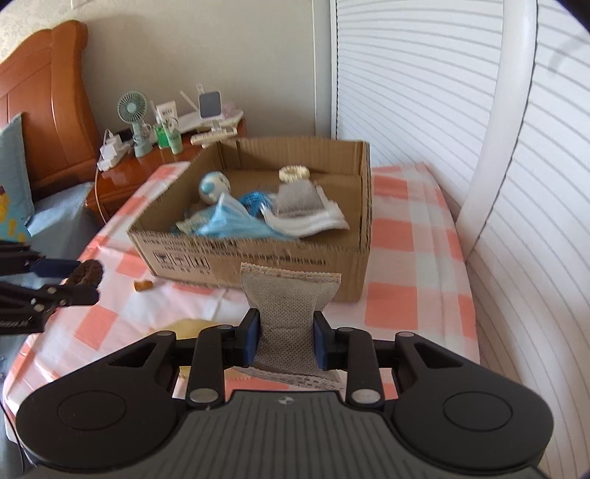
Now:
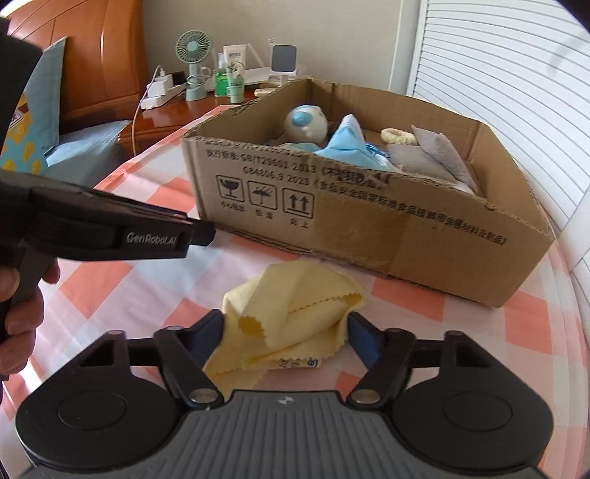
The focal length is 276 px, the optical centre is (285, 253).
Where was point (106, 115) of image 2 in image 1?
[71, 179]
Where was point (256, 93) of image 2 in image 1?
[192, 141]
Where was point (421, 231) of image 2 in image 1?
[269, 266]
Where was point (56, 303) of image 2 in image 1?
[74, 346]
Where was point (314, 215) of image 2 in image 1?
[210, 267]
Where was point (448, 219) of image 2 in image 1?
[280, 257]
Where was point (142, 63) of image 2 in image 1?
[93, 128]
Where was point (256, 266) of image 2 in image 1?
[188, 302]
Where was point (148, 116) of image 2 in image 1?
[107, 176]
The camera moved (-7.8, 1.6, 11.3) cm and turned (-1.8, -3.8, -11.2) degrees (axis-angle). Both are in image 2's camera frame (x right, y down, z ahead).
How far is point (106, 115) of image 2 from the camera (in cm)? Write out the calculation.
In image 1: (71, 179)
Lens distortion: too large to triangulate
Depth ≈ 64.2 cm
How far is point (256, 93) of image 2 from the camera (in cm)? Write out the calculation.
In image 1: (192, 141)
Lens distortion: too large to triangulate
Depth ≈ 59.8 cm
